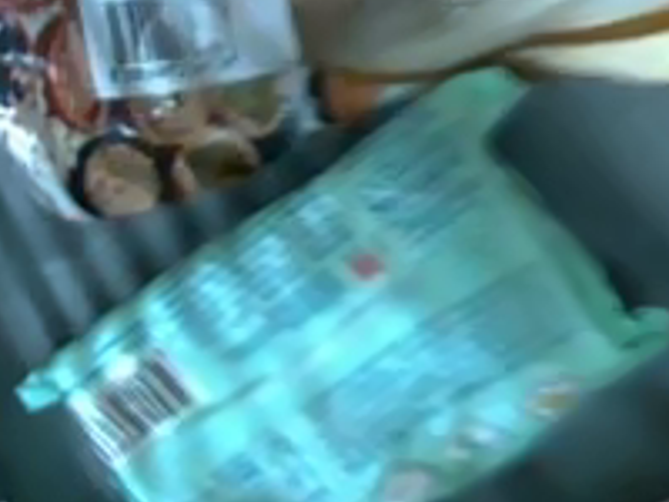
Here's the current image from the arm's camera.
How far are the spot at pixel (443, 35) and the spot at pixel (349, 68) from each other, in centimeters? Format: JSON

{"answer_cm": 1.9}

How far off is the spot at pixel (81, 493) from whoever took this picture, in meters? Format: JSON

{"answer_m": 0.244}

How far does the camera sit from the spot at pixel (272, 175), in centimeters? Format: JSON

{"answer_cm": 22.5}

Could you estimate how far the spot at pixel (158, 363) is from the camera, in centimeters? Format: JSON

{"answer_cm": 22.8}

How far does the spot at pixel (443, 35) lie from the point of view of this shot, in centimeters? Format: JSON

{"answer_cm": 20.3}

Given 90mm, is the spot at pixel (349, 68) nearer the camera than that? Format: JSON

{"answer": false}

